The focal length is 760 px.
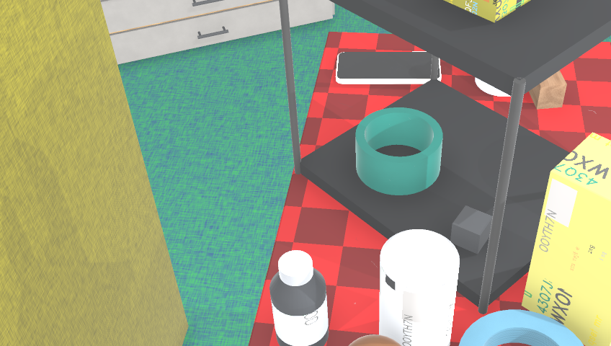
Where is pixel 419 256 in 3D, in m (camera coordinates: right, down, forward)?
(0.095, 0.070, 0.629)

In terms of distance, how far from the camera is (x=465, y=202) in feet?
2.69

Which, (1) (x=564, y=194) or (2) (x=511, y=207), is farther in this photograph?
(2) (x=511, y=207)

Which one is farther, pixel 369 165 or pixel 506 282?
pixel 369 165

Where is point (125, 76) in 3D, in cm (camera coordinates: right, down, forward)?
(-59.0, -31.4, 247.5)

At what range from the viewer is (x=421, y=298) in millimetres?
617

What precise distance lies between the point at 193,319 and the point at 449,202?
1.05 m

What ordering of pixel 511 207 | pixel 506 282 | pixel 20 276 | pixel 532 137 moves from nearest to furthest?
pixel 506 282
pixel 511 207
pixel 532 137
pixel 20 276

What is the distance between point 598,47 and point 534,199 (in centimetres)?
34.5

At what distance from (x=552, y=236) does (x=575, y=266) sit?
3.3cm

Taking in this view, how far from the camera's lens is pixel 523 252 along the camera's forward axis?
76.2 cm

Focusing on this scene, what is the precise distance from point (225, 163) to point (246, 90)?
1.135 feet

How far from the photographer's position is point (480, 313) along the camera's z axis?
73.1cm

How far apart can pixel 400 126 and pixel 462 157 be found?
0.08 metres

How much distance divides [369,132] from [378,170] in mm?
63

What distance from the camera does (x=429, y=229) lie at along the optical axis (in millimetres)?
793

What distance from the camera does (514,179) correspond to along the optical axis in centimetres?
84.1

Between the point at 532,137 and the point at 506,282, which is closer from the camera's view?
the point at 506,282

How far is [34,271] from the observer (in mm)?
1017

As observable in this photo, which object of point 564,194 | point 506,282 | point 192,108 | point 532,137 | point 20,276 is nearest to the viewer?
point 564,194

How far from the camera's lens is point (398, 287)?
619mm

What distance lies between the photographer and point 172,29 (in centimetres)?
247.6

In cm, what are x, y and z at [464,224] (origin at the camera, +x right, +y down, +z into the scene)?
(15.8, 5.1, 75.4)
